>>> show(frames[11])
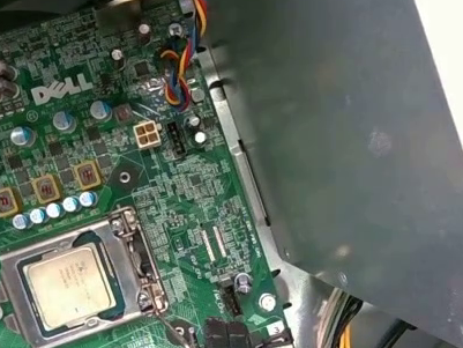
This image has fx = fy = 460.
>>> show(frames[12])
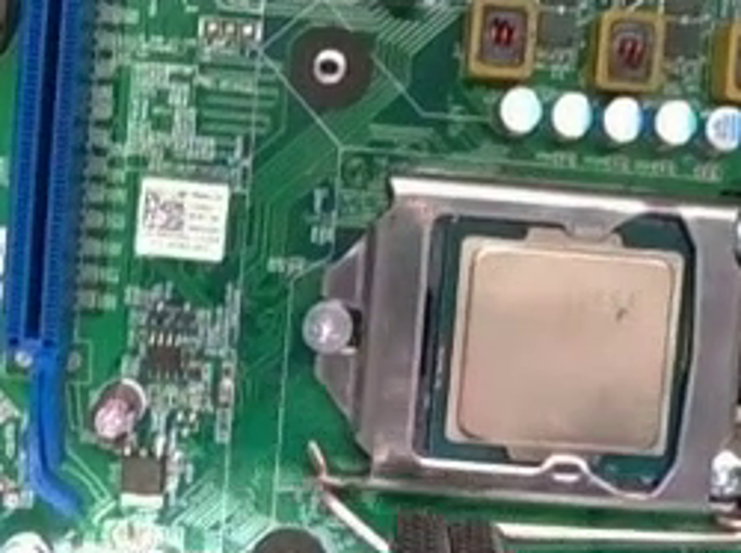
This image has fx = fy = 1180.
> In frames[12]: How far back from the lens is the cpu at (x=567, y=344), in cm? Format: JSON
{"value_cm": 16.9}
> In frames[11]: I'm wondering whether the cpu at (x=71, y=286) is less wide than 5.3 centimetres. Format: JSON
{"value": true}
